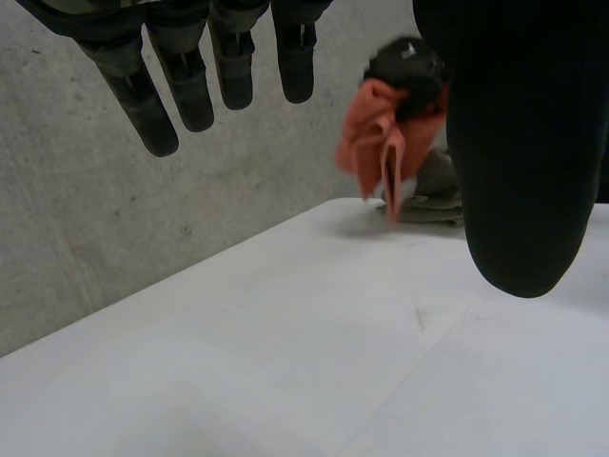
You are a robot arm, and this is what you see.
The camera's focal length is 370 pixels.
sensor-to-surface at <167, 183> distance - 0.728 metres
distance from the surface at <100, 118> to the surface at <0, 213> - 0.215 metres
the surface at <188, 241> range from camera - 0.768 metres
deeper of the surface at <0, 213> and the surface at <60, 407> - the surface at <0, 213>
